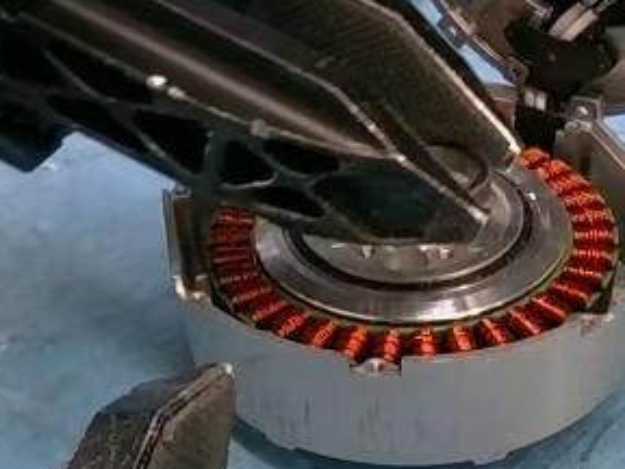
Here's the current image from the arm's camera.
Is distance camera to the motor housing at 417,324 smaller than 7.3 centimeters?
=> No
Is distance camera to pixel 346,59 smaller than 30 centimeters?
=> Yes
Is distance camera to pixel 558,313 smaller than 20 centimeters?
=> Yes
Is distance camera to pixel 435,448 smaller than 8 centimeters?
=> No
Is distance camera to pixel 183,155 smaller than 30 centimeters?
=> Yes
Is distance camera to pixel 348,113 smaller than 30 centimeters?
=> Yes
